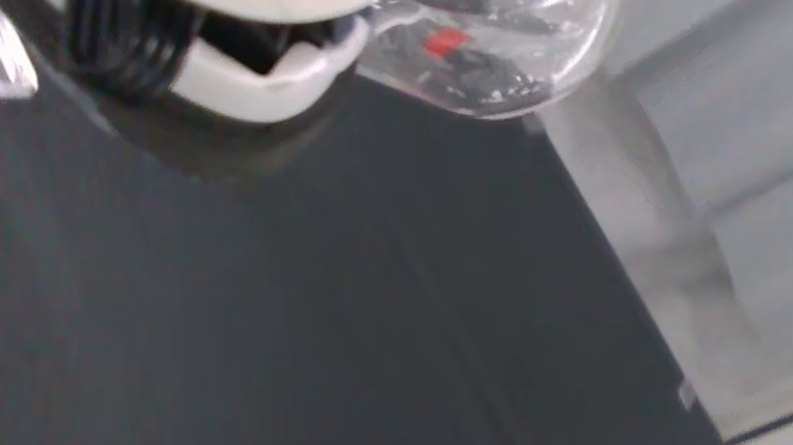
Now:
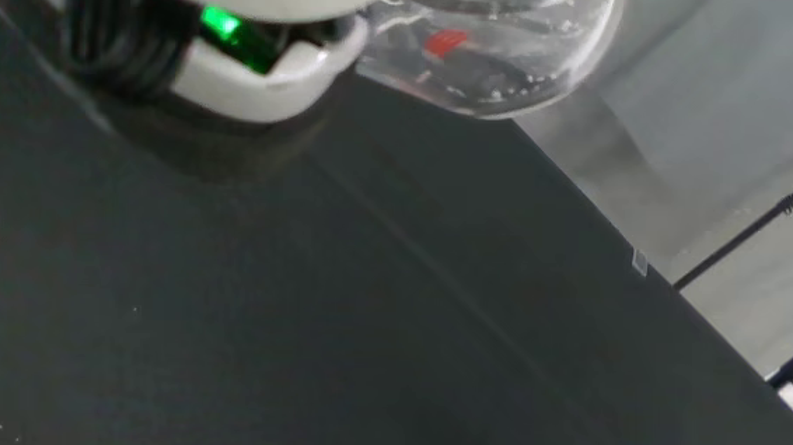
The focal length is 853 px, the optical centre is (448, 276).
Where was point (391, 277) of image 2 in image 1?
[420, 338]
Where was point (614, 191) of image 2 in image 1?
[699, 317]
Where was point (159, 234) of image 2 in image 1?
[226, 250]
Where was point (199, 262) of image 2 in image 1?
[252, 281]
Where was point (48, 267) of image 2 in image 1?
[127, 255]
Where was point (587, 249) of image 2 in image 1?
[632, 364]
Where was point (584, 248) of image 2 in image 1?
[629, 362]
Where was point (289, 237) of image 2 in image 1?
[338, 280]
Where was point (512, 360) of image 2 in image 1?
[511, 442]
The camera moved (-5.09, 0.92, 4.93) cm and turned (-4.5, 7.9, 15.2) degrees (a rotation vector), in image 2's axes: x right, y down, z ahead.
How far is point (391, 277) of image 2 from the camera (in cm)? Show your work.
In image 1: (420, 338)
Lens distortion: small
With the camera's turn undone = (420, 338) rotated by (4.5, -7.9, -15.2) degrees = (311, 293)
Disparity in x = 311 - 391 = -80 px
Pixels from centre = 311 - 448 = -137 px
Depth = (focal length * move right - pixels from centre * move ahead) / disparity = (853 * (-5.09) - (-137) * 4.93) / (-80) = (-4341.77 - (-675.41)) / (-80) = -3666.36 / (-80) = 45.8 cm
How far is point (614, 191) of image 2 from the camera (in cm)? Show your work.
In image 1: (699, 317)
Lens distortion: small
With the camera's turn undone = (699, 317) rotated by (4.5, -7.9, -15.2) degrees = (570, 200)
Disparity in x = 570 - 614 = -44 px
Pixels from centre = 570 - 448 = 122 px
Depth = (focal length * move right - pixels from centre * move ahead) / disparity = (853 * (-5.09) - 122 * 4.93) / (-44) = (-4341.77 - 601.46) / (-44) = -4943.23 / (-44) = 112.3 cm
